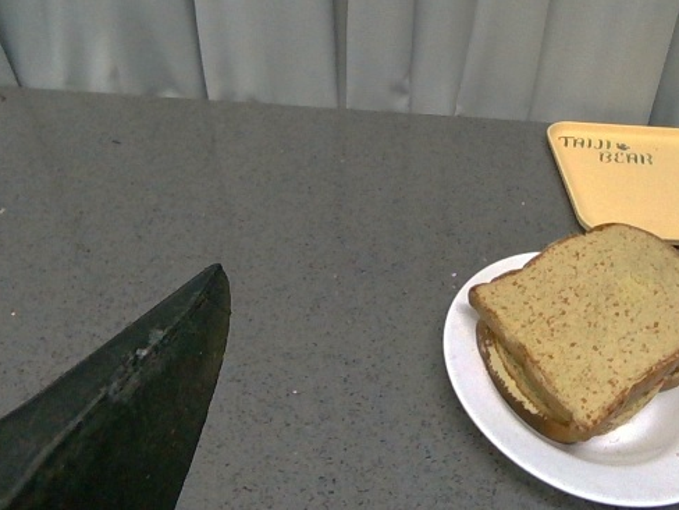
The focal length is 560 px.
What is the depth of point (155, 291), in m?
0.45
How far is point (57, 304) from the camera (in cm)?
43.2
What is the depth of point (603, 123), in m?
0.71
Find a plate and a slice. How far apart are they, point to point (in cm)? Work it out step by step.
Plate: at (678, 447), depth: about 33.8 cm
Slice: at (592, 322), depth: about 35.9 cm
Gap across the image: about 8.6 cm
Depth gap = 35.9 - 33.8 = 2.1 cm
Total distance = sqrt(gap across the image^2 + depth gap^2) = sqrt(8.6^2 + 2.1^2) = 8.9 cm
